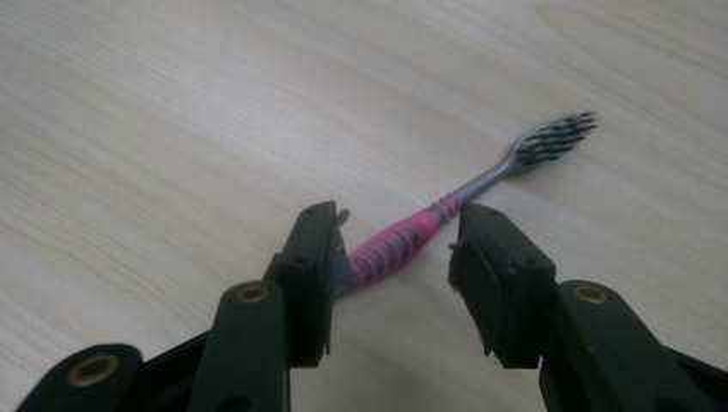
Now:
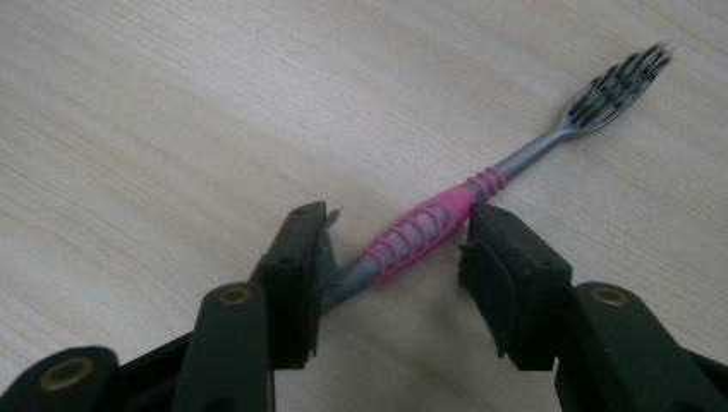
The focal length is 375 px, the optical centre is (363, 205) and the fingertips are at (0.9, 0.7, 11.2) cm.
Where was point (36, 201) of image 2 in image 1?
[54, 225]
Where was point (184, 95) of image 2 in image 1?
[188, 134]
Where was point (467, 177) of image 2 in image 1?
[430, 202]
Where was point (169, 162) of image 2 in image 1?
[172, 190]
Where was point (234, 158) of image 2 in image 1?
[229, 186]
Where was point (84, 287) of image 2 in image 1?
[92, 300]
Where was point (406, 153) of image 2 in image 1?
[374, 180]
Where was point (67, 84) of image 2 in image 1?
[88, 126]
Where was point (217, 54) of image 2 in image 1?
[216, 101]
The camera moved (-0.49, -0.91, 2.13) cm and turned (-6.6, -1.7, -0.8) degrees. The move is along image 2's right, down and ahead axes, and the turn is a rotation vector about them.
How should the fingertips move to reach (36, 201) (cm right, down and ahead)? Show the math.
Match in image 1: (54, 225)
Lens distortion: small
With the camera's turn undone = (54, 225) rotated by (6.6, 1.7, 0.8) degrees = (72, 178)
Parallax in x = 72 − 36 = 36 px
Pixels from centre = 72 − 363 = -291 px
Depth = (focal length × move right − pixels from centre × move ahead) / parallax = (375 × (-0.49) − (-291) × 2.13) / 36 = (-183.75 − (-619.83)) / 36 = 436.08 / 36 = 12.1 cm
Right of the camera ≈ -10.7 cm
Down from the camera ≈ -0.1 cm
From the fingertips = (right, down, depth) − fingertips = (-10.7, -0.1, 12.1) − (0.9, 0.7, 11.2) = (-11.6, -0.8, 0.9) cm
Would the fingertips close on that exact spot? no
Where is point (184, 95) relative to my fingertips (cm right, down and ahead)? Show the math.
Match in image 1: (188, 134)
Lens distortion: small
With the camera's turn undone = (188, 134) rotated by (6.6, 1.7, 0.8) degrees = (198, 87)
Parallax in x = 198 − 184 = 14 px
Pixels from centre = 198 − 363 = -165 px
Depth = (focal length × move right − pixels from centre × move ahead) / parallax = (375 × (-0.49) − (-165) × 2.13) / 14 = (-183.75 − (-351.45)) / 14 = 167.7 / 14 = 12.0 cm
Right of the camera = (x − centre x) × depth / focal length = (184 − 363) × 12.0 / 375 = -5.7 cm
Down from the camera = (y − centre y) × depth / focal length = (95 − 205) × 12.0 / 375 = -3.5 cm
From the fingertips = (right, down, depth) − fingertips = (-5.7, -3.5, 12.0) − (0.9, 0.7, 11.2) = (-6.6, -4.2, 0.8) cm
Would the fingertips close on that exact spot? no
